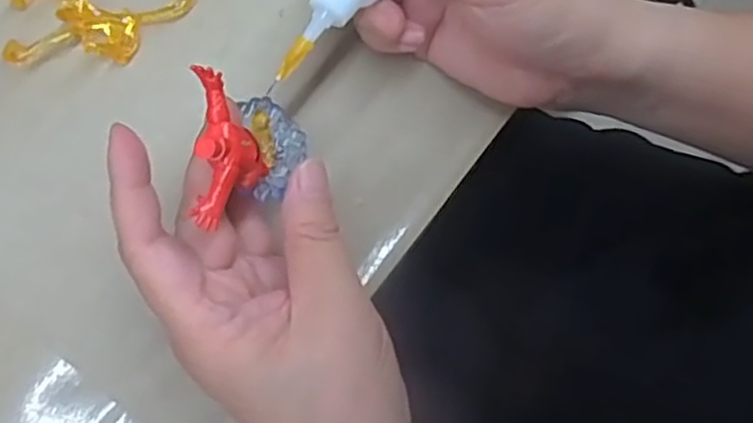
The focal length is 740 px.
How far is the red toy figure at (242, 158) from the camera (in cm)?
24.7
